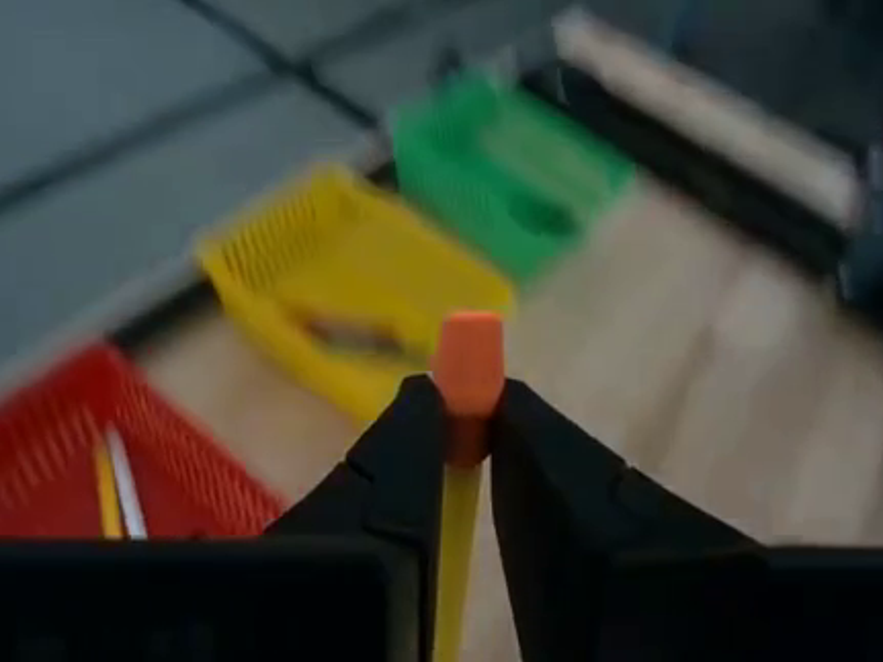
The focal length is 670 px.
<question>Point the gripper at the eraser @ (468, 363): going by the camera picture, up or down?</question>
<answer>Up.</answer>
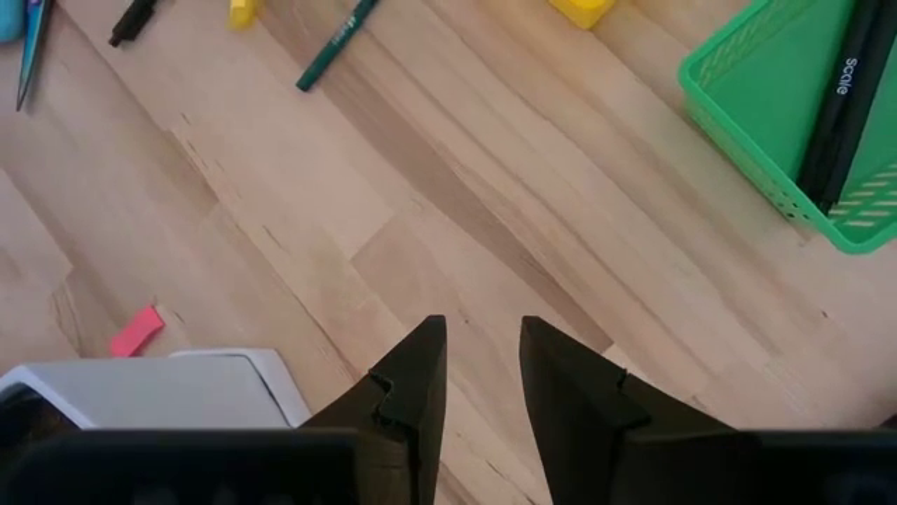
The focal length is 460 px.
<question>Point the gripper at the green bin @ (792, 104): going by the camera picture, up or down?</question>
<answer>Up.</answer>
